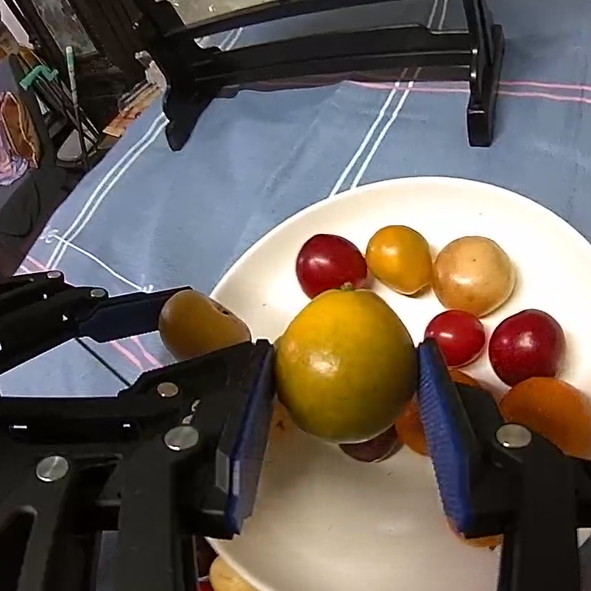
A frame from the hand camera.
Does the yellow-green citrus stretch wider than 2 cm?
yes

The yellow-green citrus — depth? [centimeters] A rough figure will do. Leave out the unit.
10

